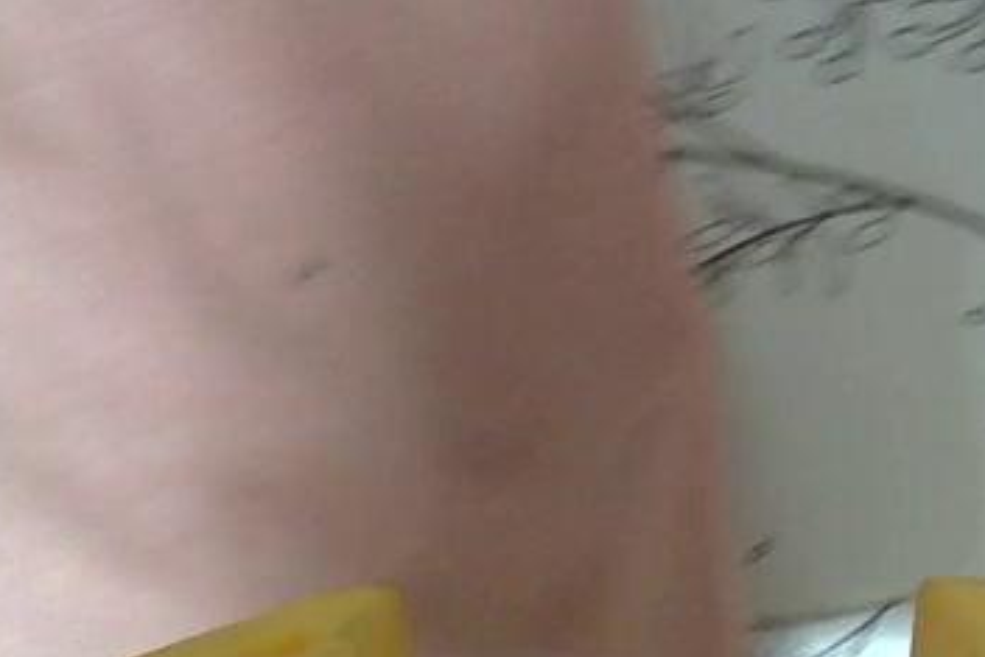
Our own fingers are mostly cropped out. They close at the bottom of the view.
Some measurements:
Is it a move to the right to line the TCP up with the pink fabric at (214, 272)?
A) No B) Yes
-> A
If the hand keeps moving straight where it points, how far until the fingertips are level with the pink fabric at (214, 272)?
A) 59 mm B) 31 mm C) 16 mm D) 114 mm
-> B
